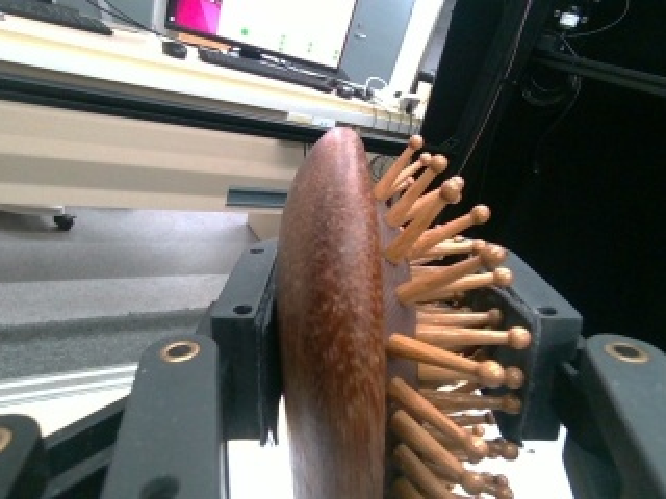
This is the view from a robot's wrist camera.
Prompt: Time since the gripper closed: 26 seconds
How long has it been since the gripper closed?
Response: 26 seconds

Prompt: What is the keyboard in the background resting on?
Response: The keyboard is resting on a desk, in front of a monitor.

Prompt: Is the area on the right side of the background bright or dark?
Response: Very dark

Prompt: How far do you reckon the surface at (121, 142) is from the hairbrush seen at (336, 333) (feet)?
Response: 4.2 feet

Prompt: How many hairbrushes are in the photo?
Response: There is one hairbrush.

